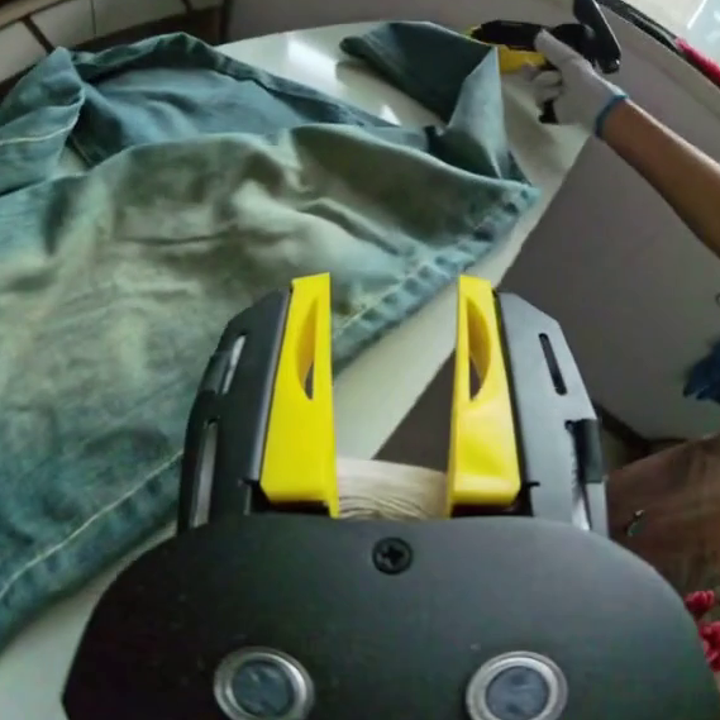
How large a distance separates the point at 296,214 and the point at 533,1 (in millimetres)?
640

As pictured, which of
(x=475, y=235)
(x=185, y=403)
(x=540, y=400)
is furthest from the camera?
(x=475, y=235)

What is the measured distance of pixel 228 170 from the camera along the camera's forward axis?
22.8 centimetres

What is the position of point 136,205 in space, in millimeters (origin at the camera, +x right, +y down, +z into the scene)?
(-163, -98, 208)

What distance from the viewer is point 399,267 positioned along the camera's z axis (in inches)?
9.12

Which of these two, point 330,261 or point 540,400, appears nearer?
point 540,400

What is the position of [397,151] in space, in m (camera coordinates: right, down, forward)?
(0.027, -0.162, 0.242)

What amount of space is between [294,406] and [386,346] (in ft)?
0.496

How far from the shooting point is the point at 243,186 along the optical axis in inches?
9.17

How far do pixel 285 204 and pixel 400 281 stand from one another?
0.100m

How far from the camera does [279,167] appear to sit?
9.28 inches

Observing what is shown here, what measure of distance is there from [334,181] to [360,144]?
0.037 m

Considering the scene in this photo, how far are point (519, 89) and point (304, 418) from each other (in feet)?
2.156

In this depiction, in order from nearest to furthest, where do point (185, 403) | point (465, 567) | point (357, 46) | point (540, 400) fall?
point (465, 567) → point (540, 400) → point (185, 403) → point (357, 46)

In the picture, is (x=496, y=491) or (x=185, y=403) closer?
(x=496, y=491)

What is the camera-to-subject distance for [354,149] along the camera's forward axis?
245mm

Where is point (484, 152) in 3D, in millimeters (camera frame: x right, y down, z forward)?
(114, -191, 275)

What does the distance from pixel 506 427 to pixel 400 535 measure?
0.034m

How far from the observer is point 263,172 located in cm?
23.5

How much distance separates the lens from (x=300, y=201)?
0.237 metres

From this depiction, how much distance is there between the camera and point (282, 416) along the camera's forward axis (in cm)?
8.1

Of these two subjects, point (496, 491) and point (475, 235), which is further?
point (475, 235)

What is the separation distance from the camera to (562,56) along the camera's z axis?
269 millimetres
